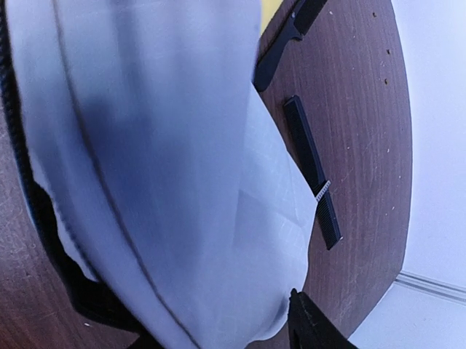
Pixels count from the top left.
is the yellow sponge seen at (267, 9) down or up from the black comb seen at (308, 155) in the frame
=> up
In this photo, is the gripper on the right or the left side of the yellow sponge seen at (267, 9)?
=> left
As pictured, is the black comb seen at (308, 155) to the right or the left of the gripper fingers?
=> right
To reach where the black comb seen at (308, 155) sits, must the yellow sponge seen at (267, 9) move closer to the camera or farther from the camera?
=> farther
